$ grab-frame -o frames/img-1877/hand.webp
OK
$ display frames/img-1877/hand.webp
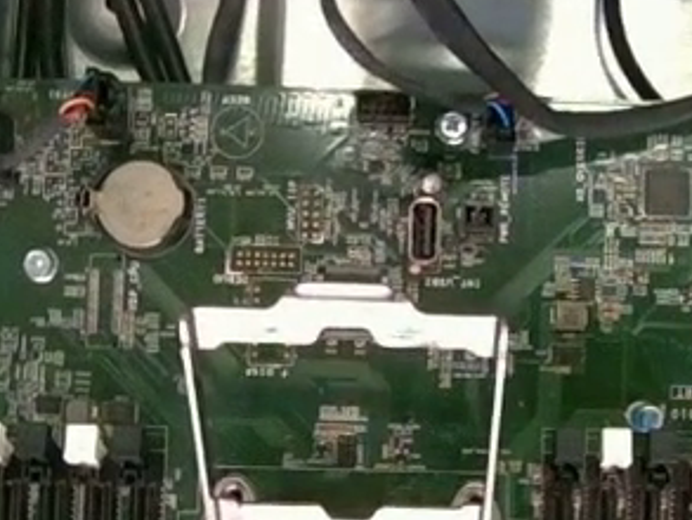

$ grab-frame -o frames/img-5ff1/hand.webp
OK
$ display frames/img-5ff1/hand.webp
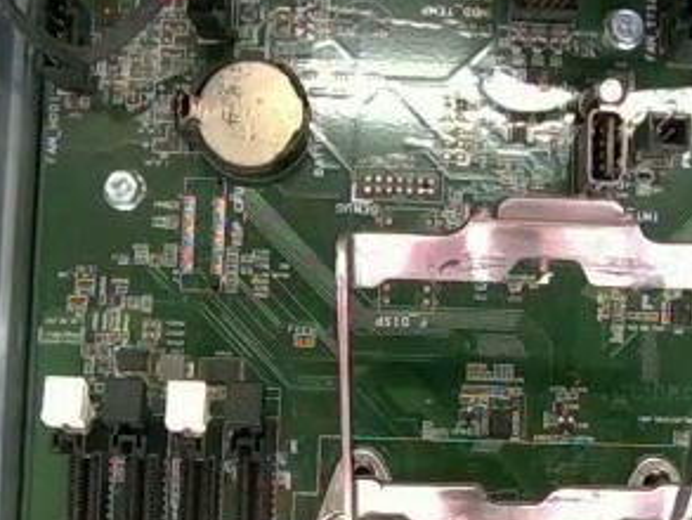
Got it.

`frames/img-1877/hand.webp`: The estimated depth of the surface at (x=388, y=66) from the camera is 227 millimeters.
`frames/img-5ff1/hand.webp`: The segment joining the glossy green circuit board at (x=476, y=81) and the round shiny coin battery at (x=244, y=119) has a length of 45 millimeters.
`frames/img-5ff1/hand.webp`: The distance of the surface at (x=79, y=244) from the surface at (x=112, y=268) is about 8 millimeters.
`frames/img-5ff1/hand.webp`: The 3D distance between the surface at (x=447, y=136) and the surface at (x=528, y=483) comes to 68 millimeters.
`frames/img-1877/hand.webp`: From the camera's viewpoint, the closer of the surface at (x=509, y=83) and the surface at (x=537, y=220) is the surface at (x=509, y=83).
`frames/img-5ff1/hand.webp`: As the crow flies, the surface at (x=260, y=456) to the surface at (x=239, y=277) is 34 millimeters.
